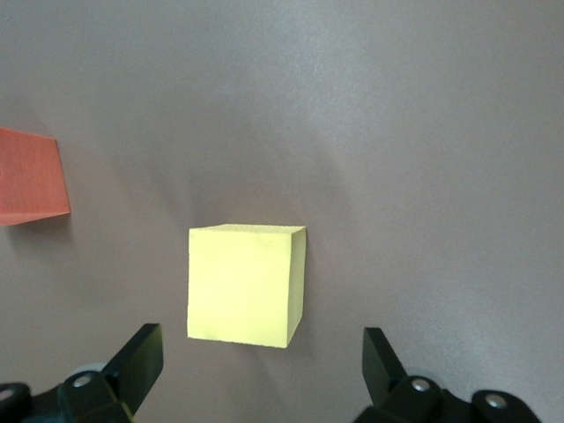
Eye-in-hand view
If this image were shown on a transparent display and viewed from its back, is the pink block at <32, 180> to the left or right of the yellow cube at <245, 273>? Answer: right
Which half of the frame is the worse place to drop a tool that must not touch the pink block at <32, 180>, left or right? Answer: left
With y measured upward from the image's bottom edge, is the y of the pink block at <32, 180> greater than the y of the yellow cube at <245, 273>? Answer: yes
